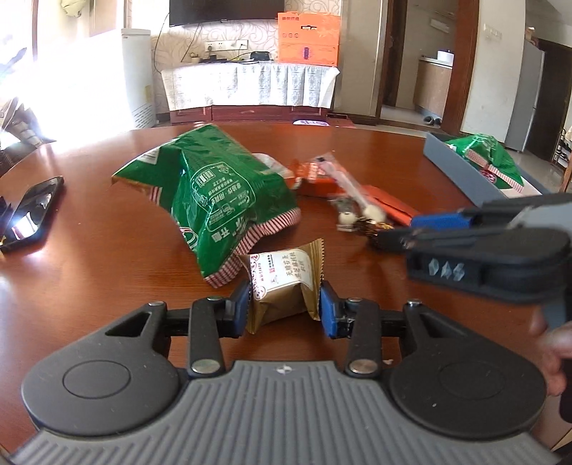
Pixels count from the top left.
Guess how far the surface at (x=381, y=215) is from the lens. The surface at (x=381, y=215) sits about 0.234 m away.
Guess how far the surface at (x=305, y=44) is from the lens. The surface at (x=305, y=44) sits about 1.487 m away.
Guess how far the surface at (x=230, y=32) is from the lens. The surface at (x=230, y=32) sits about 1.729 m away.
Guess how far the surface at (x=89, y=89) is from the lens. The surface at (x=89, y=89) sits about 1.305 m away.
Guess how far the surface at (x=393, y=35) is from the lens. The surface at (x=393, y=35) sits about 2.736 m away.
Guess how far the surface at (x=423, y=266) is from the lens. The surface at (x=423, y=266) sits about 0.129 m away.
